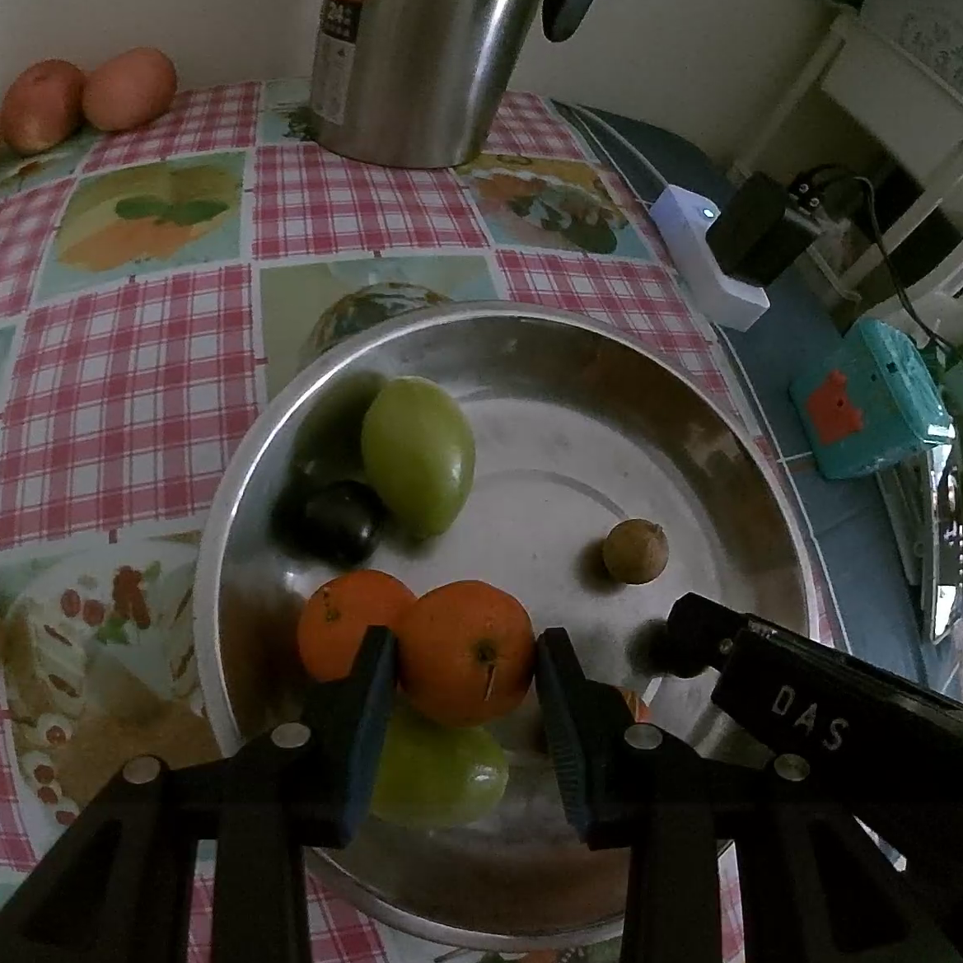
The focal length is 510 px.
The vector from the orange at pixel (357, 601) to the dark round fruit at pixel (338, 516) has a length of 3 cm.
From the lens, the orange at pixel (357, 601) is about 14 cm away.
